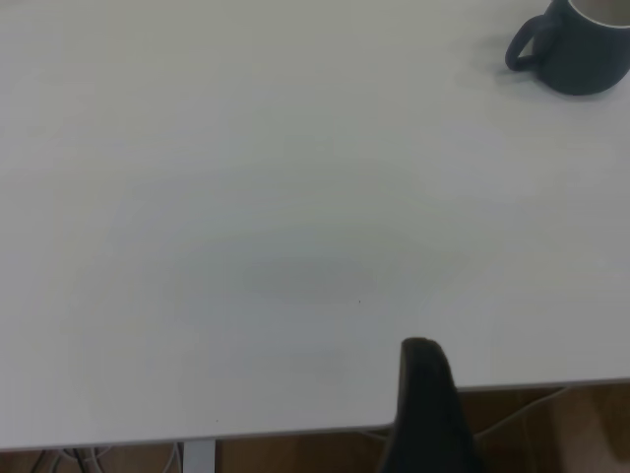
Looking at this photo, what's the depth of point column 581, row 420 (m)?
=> 1.272 m
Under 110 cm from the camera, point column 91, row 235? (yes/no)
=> Yes
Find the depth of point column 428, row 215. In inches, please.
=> 20.7 in
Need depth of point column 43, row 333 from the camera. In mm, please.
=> 481 mm
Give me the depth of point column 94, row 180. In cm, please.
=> 54.0 cm
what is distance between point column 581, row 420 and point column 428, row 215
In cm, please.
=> 95.6 cm
